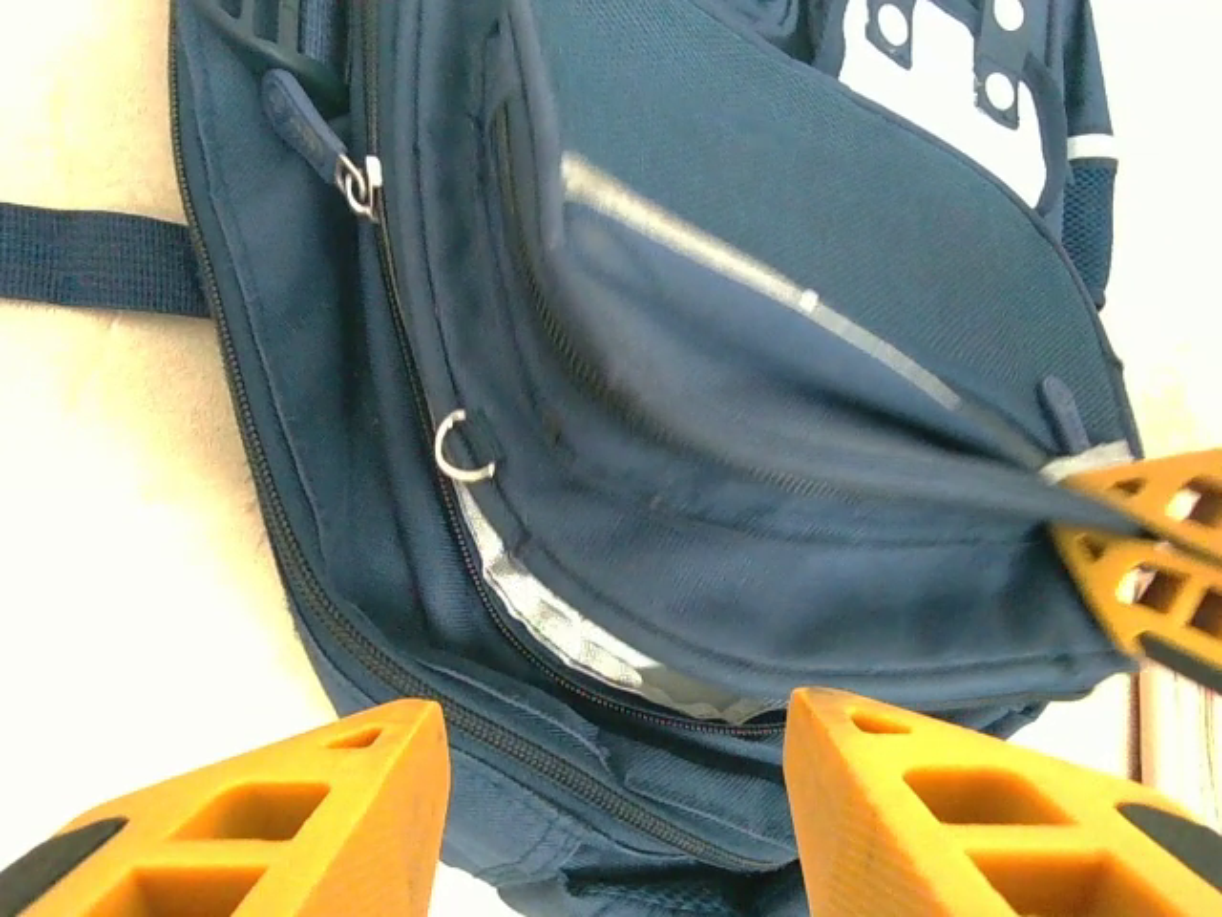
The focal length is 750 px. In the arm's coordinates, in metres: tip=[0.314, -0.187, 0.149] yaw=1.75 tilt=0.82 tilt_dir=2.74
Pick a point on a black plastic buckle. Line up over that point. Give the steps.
Black plastic buckle: at (260, 29)
Going straight down, the gripper lands at: (422, 674)
Error right in the image ~ -0.045 m
Error up in the image ~ 0.143 m
Image right, in the arm's axes = (cos(yaw), sin(yaw)) = (cos(1.75), sin(1.75)) = (-0.178, 0.984)
Image up, in the arm's axes = (-sin(yaw), cos(yaw)) = (-0.984, -0.178)
Move = error right * image right + error up * image up = -0.045 * (-0.178, 0.984) + 0.143 * (-0.984, -0.178) = (-0.133, -0.070) m
New position = tip + move = (0.314, -0.187) + (-0.133, -0.070) = (0.181, -0.257) m
Length of the move = sqrt((-0.133)**2 + (-0.070)**2) = 0.150 m
Already lined up (within 0.02 m)? 0.150 >= 0.02, so no
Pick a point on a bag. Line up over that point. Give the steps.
Bag: at (537, 457)
Going straight down, the gripper lands at: (422, 674)
Error right in the image ~ 0.013 m
Error up in the image ~ 0.044 m
Image right, in the arm's axes = (cos(yaw), sin(yaw)) = (cos(1.75), sin(1.75)) = (-0.178, 0.984)
Image up, in the arm's axes = (-sin(yaw), cos(yaw)) = (-0.984, -0.178)
Move = error right * image right + error up * image up = 0.013 * (-0.178, 0.984) + 0.044 * (-0.984, -0.178) = (-0.046, 0.005) m
New position = tip + move = (0.314, -0.187) + (-0.046, 0.005) = (0.268, -0.182) m
Length of the move = sqrt((-0.046)**2 + 0.005**2) = 0.046 m
Already lined up (within 0.02 m)? 0.046 >= 0.02, so no
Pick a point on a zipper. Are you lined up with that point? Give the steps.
Zipper: at (371, 658)
Going straight down, the gripper lands at: (422, 674)
Error right in the image ~ -0.009 m
Error up in the image ~ 0.004 m
Image right, in the arm's axes = (cos(yaw), sin(yaw)) = (cos(1.75), sin(1.75)) = (-0.178, 0.984)
Image up, in the arm's axes = (-sin(yaw), cos(yaw)) = (-0.984, -0.178)
Move = error right * image right + error up * image up = -0.009 * (-0.178, 0.984) + 0.004 * (-0.984, -0.178) = (-0.002, -0.010) m
New position = tip + move = (0.314, -0.187) + (-0.002, -0.010) = (0.312, -0.197) m
Length of the move = sqrt((-0.002)**2 + (-0.010)**2) = 0.010 m
Lined up (within 0.02 m)? 0.010 < 0.02, so yes
